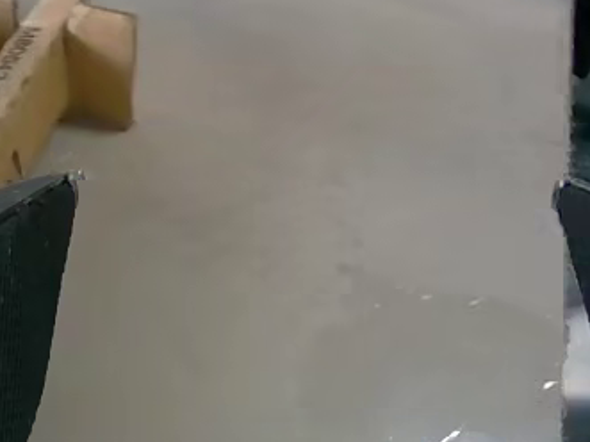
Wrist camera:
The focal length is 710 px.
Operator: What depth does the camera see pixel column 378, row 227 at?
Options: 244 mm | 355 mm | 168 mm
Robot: 244 mm
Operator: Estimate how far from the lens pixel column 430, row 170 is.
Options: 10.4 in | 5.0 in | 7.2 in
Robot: 10.4 in
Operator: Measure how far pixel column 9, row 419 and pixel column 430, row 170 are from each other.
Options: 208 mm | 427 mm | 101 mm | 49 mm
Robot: 208 mm
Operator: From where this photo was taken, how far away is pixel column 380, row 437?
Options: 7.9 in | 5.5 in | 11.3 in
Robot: 7.9 in
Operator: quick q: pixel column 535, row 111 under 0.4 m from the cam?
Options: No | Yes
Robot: Yes
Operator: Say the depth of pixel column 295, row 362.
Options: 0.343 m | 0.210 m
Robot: 0.210 m
